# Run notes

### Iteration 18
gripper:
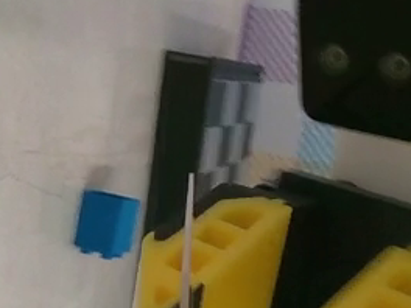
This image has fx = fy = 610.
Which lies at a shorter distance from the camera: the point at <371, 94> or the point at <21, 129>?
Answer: the point at <371, 94>
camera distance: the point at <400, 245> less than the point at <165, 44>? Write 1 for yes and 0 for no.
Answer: 1
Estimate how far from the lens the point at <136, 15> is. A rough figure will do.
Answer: around 45 cm

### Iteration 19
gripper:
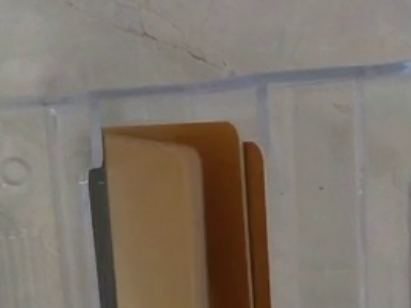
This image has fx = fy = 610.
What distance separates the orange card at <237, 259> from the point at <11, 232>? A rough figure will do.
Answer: around 9 cm
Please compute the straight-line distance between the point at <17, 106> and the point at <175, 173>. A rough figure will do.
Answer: around 8 cm
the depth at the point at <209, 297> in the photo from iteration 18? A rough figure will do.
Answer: around 14 cm

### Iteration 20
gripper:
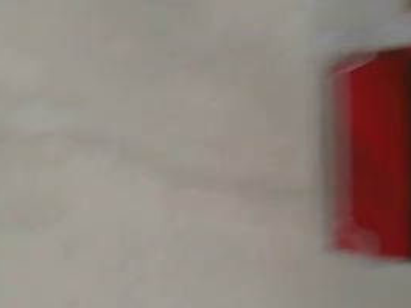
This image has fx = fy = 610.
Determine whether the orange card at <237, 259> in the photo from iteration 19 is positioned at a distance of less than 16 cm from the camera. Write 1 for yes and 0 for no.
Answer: 1
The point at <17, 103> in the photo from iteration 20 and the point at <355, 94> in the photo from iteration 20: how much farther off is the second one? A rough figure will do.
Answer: around 4 cm
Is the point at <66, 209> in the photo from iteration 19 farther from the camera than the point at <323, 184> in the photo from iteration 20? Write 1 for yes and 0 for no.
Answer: 0
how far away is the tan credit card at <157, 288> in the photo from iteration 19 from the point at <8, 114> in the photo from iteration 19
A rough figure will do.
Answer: around 8 cm
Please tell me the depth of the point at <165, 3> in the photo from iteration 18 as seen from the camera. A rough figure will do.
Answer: around 50 cm
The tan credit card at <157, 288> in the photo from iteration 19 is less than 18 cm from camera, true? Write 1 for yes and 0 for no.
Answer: 1
